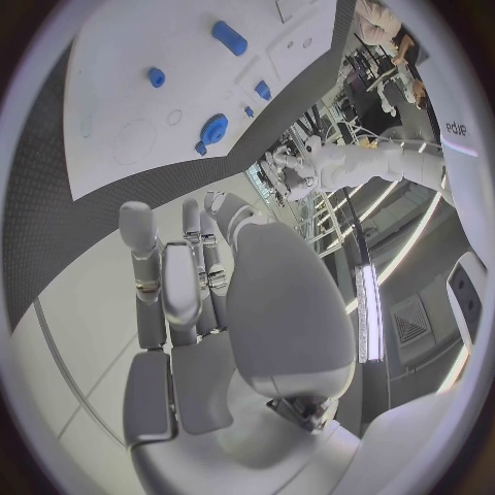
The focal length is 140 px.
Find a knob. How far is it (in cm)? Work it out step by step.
Position in the image: (215, 127)
Edges: (202, 142), (226, 118)
Apparent size = sqrt((226 - 202)^2 + (142 - 118)^2) = 34 px
Real size ≈ 6.0 cm
Distance = focal length * real size / apparent size = 140 * 6.0 / 34 = 24.7 cm
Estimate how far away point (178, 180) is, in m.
0.319
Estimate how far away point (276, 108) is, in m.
0.344
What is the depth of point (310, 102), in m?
0.429
